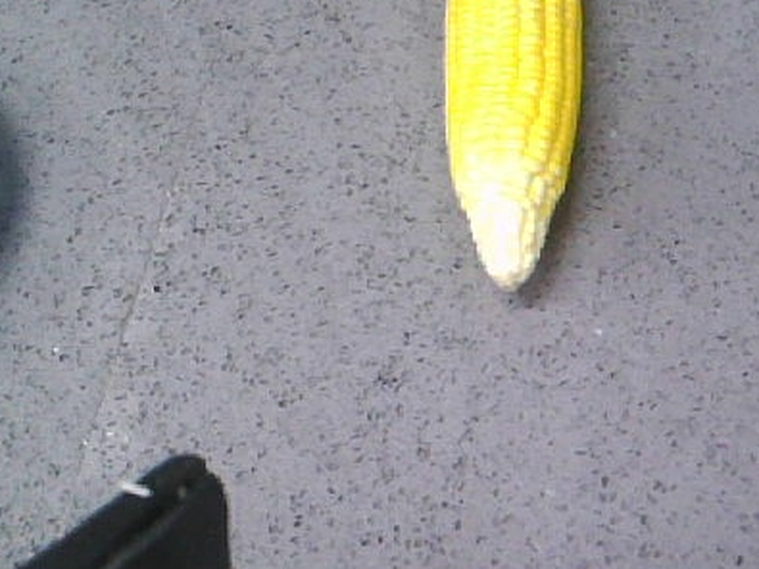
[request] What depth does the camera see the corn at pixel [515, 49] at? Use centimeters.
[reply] 30.7 centimetres
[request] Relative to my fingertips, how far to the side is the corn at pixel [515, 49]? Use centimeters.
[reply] Left 0.6 centimetres
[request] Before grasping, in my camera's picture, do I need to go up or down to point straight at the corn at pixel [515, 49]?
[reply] Up
